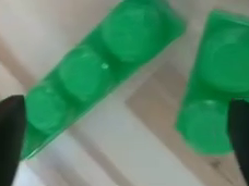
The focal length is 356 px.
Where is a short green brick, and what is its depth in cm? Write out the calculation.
Position in the image: (225, 76)
Edge pixels: (201, 154), (247, 17)
Apparent size = √((247 - 201)² + (154 - 17)²) = 145 px
Actual size ≈ 6.3 cm
Depth = focal length × actual size / apparent size = 356 × 6.3 / 145 = 15.5 cm
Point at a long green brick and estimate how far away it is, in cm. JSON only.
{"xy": [94, 73], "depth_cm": 16.6}
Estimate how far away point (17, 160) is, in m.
0.098
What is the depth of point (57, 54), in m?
0.215
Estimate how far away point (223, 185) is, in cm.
19.4
